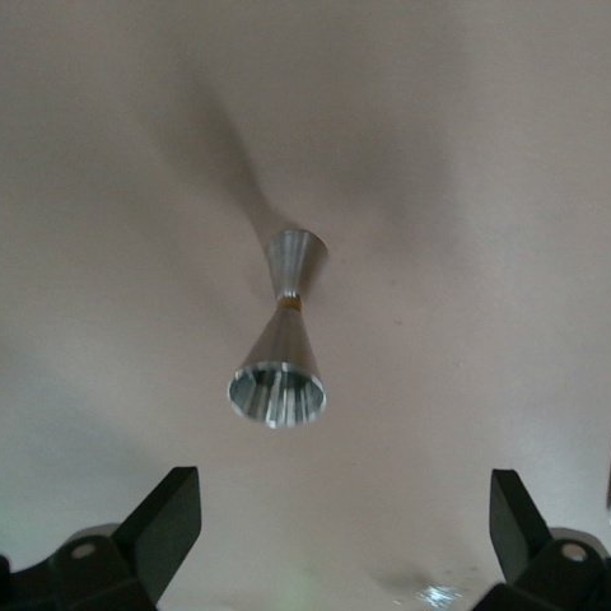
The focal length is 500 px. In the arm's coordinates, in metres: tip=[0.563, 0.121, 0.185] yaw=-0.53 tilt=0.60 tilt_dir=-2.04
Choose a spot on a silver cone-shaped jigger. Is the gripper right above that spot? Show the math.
Silver cone-shaped jigger: pixel (276, 391)
Spot straight below the gripper: (342, 220)
Offset right in the picture ≈ -0.036 m
Offset up in the picture ≈ -0.037 m
Picture right, in the arm's axes = (cos(yaw), sin(yaw)) = (cos(-0.53), sin(-0.53)) = (0.863, -0.506)
Picture up, in the arm's axes = (-sin(yaw), cos(yaw)) = (0.506, 0.863)
Move = offset right * picture right + offset up * picture up = -0.036 * (0.863, -0.506) + (-0.037) * (0.506, 0.863) = (-0.050, -0.014) m
New position = tip + move = (0.563, 0.121) + (-0.050, -0.014) = (0.513, 0.107) m
Length of the move = sqrt((-0.050)^2 + (-0.014)^2) = 0.052 m
Lined up (within 0.02 m)? 0.052 >= 0.02, so no
